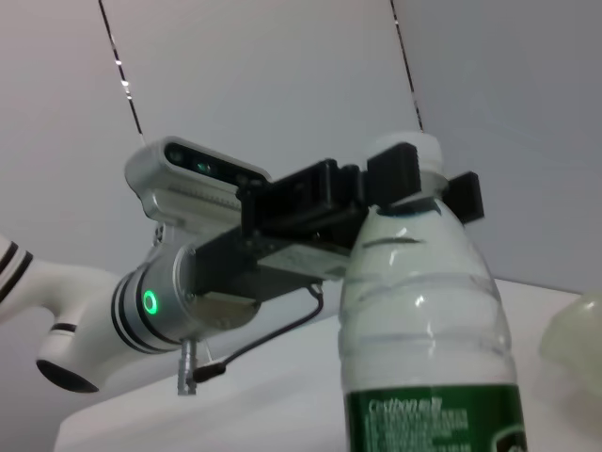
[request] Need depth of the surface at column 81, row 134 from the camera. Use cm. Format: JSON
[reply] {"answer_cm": 74.0}
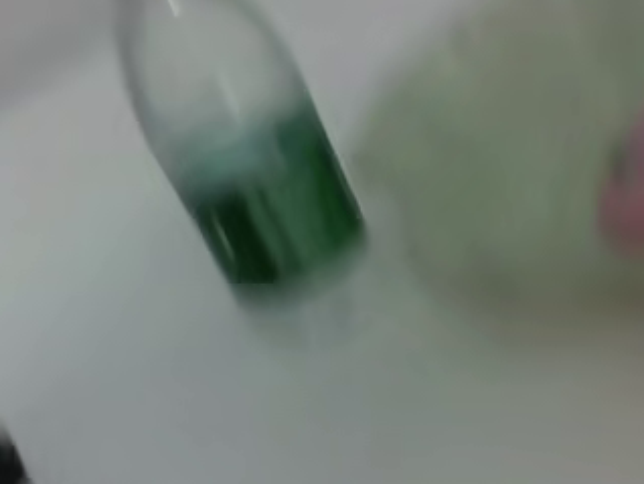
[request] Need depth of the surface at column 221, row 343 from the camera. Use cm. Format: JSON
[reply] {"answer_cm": 50.1}
